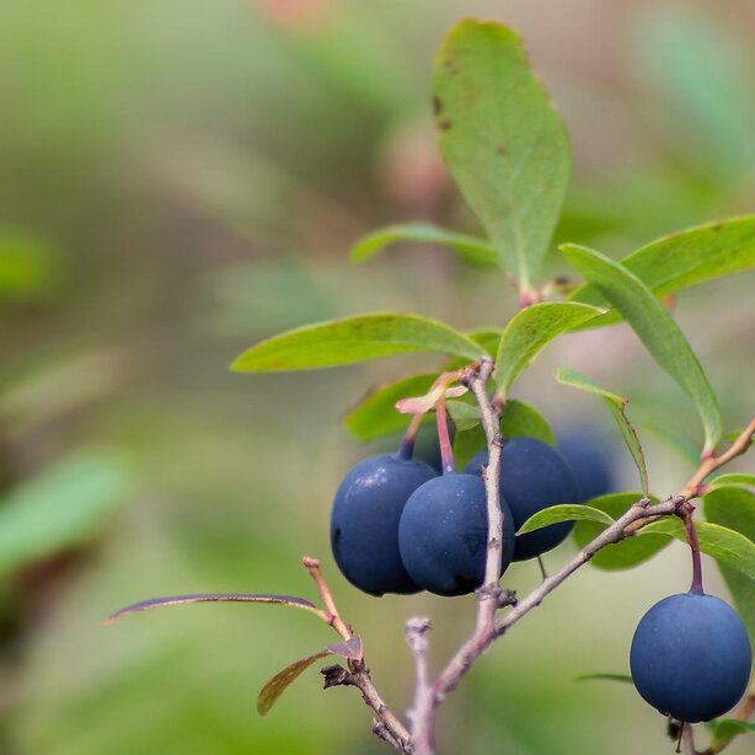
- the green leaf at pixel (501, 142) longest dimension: 0.021 m
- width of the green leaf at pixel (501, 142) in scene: 0.009 m
